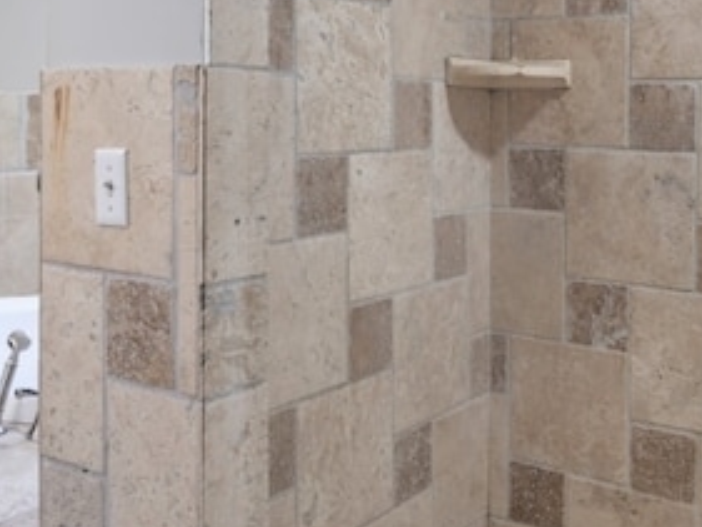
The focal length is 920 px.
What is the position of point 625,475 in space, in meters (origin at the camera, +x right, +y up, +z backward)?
(0.65, -0.50, -2.17)

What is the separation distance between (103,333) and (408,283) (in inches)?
31.6

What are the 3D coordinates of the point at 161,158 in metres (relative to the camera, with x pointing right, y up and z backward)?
(-0.28, 0.15, -1.34)

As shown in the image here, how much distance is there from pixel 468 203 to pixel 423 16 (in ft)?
1.56

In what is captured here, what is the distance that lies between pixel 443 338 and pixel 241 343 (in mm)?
908

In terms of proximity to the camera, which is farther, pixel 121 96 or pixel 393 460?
pixel 393 460

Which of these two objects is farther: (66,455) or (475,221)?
(475,221)

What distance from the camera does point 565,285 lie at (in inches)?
87.5

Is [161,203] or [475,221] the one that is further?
[475,221]

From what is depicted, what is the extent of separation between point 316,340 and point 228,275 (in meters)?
0.52

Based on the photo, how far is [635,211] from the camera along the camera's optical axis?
210 centimetres

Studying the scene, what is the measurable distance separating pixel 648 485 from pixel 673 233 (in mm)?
589

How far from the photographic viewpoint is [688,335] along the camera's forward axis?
2054 mm

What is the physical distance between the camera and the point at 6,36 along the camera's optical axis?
3.47 metres

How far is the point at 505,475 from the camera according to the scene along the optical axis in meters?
2.37

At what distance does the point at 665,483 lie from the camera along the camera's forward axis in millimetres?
2115

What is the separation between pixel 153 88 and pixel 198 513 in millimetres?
614

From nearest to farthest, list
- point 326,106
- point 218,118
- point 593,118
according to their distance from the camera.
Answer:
point 218,118
point 326,106
point 593,118

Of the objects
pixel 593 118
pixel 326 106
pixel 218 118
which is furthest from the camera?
pixel 593 118

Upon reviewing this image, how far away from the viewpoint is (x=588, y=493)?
223 centimetres

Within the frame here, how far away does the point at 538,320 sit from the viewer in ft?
7.46

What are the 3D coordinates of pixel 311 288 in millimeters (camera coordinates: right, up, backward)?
(-77, -47, -1806)

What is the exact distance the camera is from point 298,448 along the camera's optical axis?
181cm
